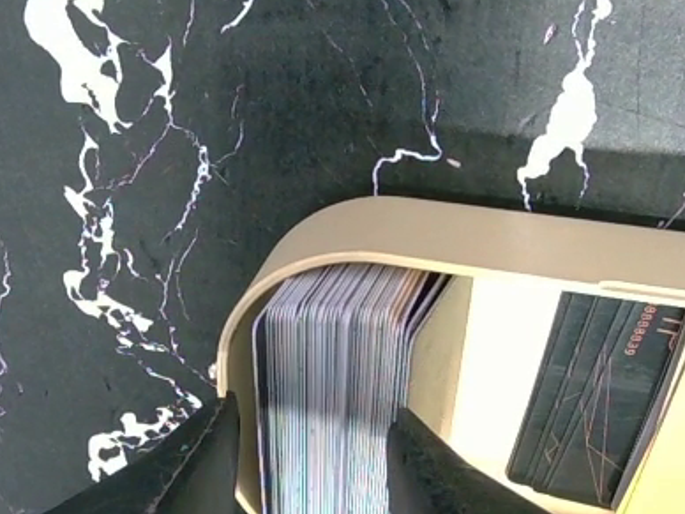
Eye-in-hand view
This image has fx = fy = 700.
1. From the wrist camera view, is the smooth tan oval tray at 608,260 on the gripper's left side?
no
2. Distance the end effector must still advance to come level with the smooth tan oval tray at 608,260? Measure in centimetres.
2.2 cm
